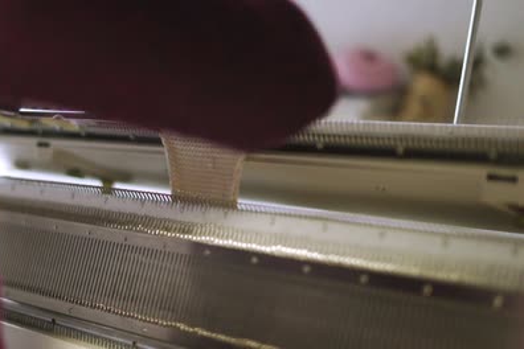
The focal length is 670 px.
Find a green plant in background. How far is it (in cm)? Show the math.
Location: (454, 64)
Opposite edges: (406, 62), (510, 57)
Span in the image = √((510 − 406)² + (62 − 57)²) = 104 px
Physical span ≈ 19.5 cm
Distance from the camera = focal length × physical span ÷ span in the image = 670 × 19.5 ÷ 104 = 125.6 cm
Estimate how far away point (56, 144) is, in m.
0.874
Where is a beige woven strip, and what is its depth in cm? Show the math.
Location: (203, 169)
Opposite edges: (163, 143), (238, 188)
Span in the image = √((238 − 163)² + (188 − 143)²) = 87 px
Physical span ≈ 8.8 cm
Distance from the camera = focal length × physical span ÷ span in the image = 670 × 8.8 ÷ 87 = 67.8 cm
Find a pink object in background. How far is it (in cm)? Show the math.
Location: (365, 72)
Opposite edges: (335, 65), (397, 78)
Span in the image = √((397 − 335)² + (78 − 65)²) = 63 px
Physical span ≈ 12.5 cm
Distance from the camera = focal length × physical span ÷ span in the image = 670 × 12.5 ÷ 63 = 132.9 cm
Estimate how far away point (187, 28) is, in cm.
51.3
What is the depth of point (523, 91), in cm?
123.5
